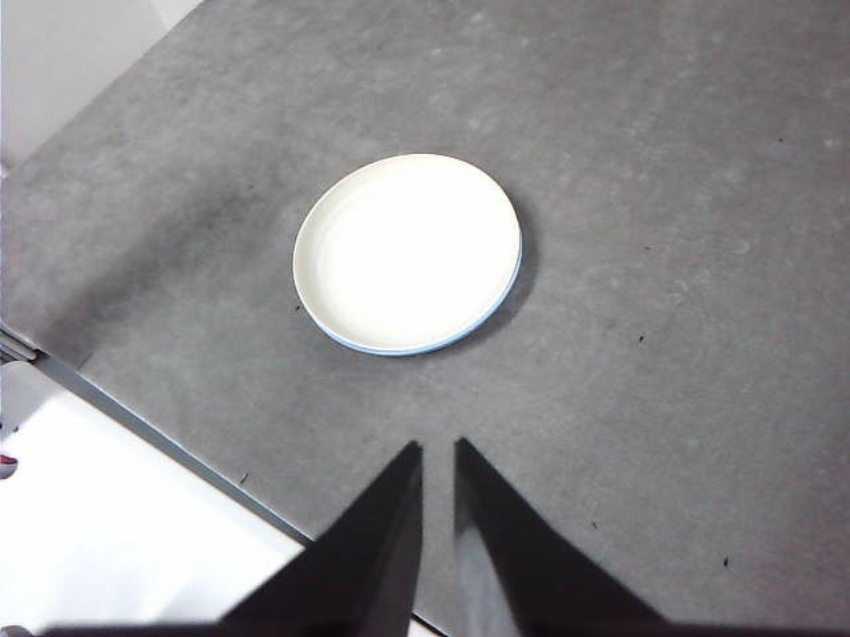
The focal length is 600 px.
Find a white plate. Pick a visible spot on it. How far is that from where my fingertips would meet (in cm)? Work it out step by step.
Where the fingertips would meet: pixel (440, 460), depth: about 12.3 cm
White plate: pixel (405, 252), depth: about 54.6 cm
Forward = object depth - fingertip depth = 54.6 - 12.3 = 42.3 cm
Right of the fingertips: about -2.8 cm
Down from the fingertips: about -8.8 cm
Total distance = sqrt(forward^2 + right^2 + down^2) = sqrt(42.3^2 + (-2.8)^2 + (-8.8)^2) = 43.3 cm
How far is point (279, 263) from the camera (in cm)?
58.4
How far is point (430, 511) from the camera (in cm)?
43.2
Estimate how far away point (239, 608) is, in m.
0.07
